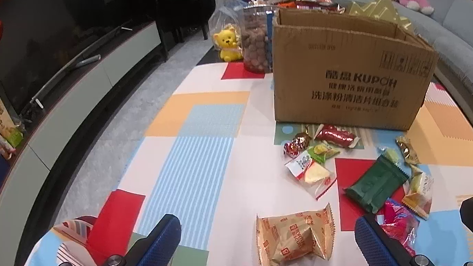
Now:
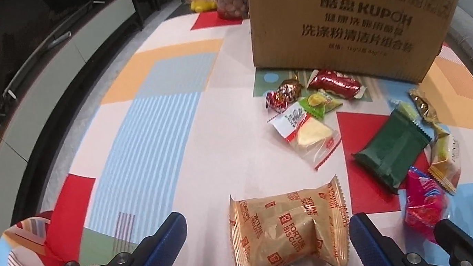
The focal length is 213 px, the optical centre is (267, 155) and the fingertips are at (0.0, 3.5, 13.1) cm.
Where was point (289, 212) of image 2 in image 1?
[296, 224]
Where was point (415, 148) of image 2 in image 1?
[394, 184]
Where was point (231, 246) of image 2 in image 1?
[256, 246]
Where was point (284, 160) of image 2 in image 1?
[294, 192]
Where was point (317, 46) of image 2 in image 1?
[323, 107]
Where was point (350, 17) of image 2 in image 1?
[347, 84]
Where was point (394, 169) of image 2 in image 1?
[373, 200]
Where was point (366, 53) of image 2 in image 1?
[360, 111]
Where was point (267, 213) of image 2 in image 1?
[282, 224]
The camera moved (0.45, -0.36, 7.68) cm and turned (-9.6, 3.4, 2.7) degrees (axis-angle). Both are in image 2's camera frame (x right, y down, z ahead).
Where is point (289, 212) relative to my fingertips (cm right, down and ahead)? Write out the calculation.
Match in image 1: (296, 224)
Lens distortion: small
Corrected for the turn = (296, 224) rotated by (9.6, -3.4, -2.7) degrees = (285, 185)
Shift in y = 185 − 212 = -27 px
Pixels from centre = 185 − 155 = 30 px
Depth = (focal length × move down − pixels from centre × move ahead) ÷ shift = (213 × (-0.36) − 30 × 7.68) ÷ (-27) = (-76.68 − 230.4) ÷ (-27) = -307.08 ÷ (-27) = 11.4 cm
Right of the camera ≈ 1.2 cm
Down from the camera ≈ 3.2 cm
From the fingertips = (right, down, depth) − fingertips = (1.2, 3.2, 11.4) − (0.0, 3.5, 13.1) = (1.2, -0.3, -1.7) cm
Would the fingertips close on that exact spot? yes
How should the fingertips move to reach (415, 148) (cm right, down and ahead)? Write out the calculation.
Match in image 1: (394, 184)
Lens distortion: too large to triangulate
Depth ≈ 17.0 cm
Right of the camera ≈ 14.3 cm
Down from the camera ≈ -0.7 cm
From the fingertips = (right, down, depth) − fingertips = (14.3, -0.7, 17.0) − (0.0, 3.5, 13.1) = (14.3, -4.2, 3.9) cm
Would the fingertips close on that exact spot? no
